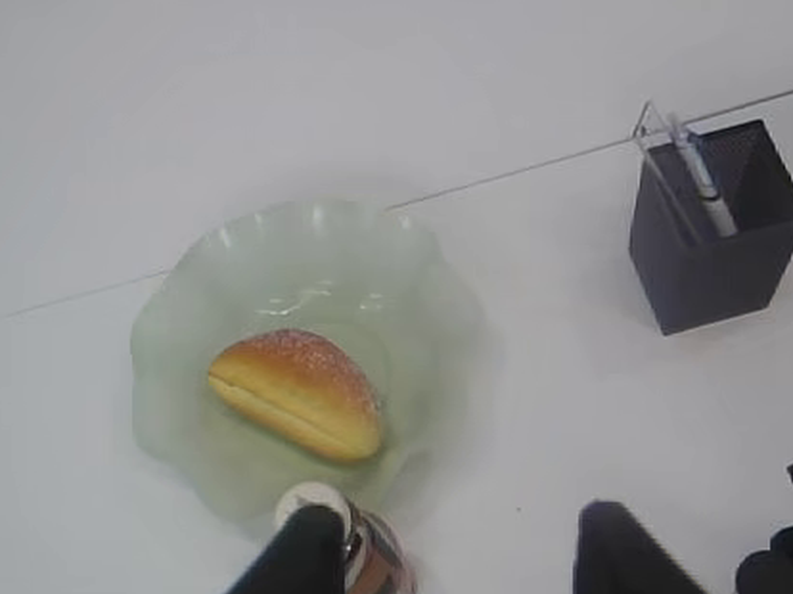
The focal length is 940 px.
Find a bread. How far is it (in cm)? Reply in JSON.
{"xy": [295, 393], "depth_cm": 54.8}
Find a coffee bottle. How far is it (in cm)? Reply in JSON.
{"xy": [376, 587], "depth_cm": 46.2}
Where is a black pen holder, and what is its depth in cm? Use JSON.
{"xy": [725, 248], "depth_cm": 52.3}
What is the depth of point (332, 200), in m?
0.618
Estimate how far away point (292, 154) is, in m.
0.711
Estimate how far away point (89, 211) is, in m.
0.703
